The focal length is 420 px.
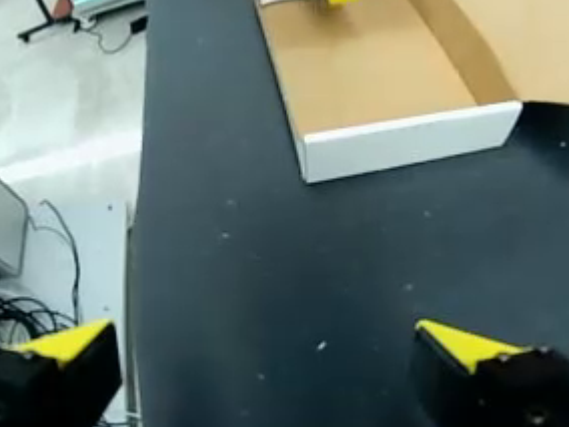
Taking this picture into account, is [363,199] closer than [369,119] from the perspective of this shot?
Yes

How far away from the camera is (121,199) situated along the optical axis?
106.2cm

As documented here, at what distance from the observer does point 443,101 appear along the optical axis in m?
0.279

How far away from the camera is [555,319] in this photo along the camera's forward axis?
7.95 inches

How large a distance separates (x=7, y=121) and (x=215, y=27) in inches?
59.52

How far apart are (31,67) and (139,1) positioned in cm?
59.2

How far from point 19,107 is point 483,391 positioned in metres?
1.828

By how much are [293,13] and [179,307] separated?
0.264m

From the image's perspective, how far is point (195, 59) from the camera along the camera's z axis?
1.068 ft

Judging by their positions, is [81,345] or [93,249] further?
[93,249]

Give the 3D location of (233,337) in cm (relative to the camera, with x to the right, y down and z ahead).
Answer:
(-2.7, 6.7, 21.8)

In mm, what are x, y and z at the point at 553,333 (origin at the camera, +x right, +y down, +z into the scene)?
(154, 73, 199)

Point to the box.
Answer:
[365, 65]

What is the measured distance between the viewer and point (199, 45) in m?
0.333

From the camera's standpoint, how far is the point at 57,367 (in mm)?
69

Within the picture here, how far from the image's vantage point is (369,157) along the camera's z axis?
244 millimetres

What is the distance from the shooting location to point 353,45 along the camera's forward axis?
12.36 inches

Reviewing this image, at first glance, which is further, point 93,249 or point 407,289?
point 93,249
